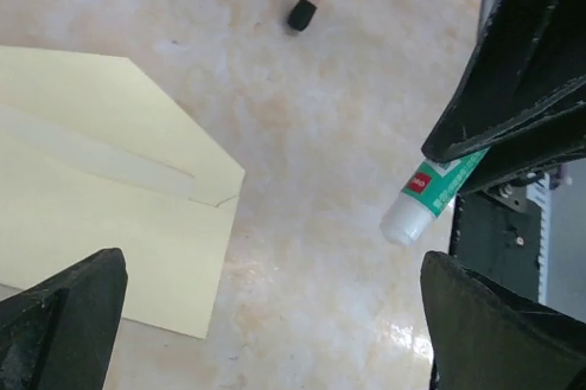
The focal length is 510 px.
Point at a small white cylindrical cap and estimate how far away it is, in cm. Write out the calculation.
Position in the image: (406, 222)
Endpoints: (390, 242), (419, 203)
Span in pixels = sqrt((419 - 390)^2 + (242 - 203)^2) = 49 px
Real span: about 2.0 cm
Distance = focal length * real span / span in pixels = 510 * 2.0 / 49 = 20.8 cm
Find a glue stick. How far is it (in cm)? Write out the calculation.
Position in the image: (437, 180)
Endpoints: (412, 175), (448, 202)
Span in pixels = sqrt((448 - 412)^2 + (202 - 175)^2) = 45 px
Real span: about 1.9 cm
Distance = focal length * real span / span in pixels = 510 * 1.9 / 45 = 21.5 cm
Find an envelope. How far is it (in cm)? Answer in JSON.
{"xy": [42, 162], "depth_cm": 32.7}
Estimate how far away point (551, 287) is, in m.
0.531
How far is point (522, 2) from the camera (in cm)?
21.0
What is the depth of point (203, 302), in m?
0.353
